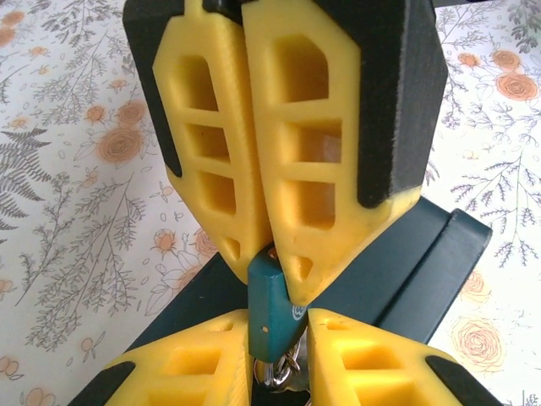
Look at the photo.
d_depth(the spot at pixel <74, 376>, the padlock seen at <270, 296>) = 15.1 centimeters
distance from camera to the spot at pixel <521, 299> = 23.7 centimeters
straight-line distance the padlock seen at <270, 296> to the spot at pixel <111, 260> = 23.2 centimeters
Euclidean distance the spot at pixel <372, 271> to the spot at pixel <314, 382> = 6.3 centimeters
